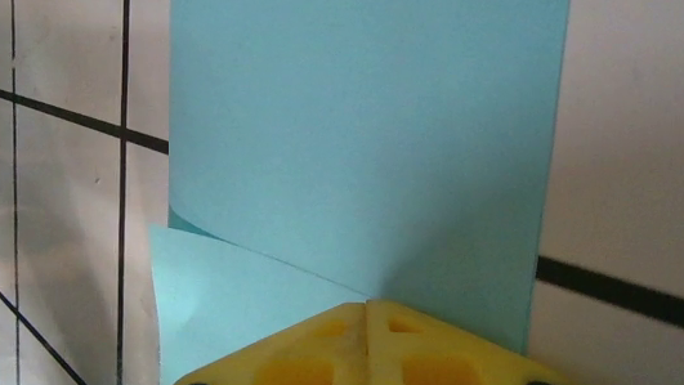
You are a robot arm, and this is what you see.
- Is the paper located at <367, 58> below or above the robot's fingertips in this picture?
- Above.
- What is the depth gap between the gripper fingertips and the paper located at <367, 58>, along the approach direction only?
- Approximately 0.9 inches.
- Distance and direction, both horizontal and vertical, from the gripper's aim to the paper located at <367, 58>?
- 0.0 inches to the right and 1.7 inches up.
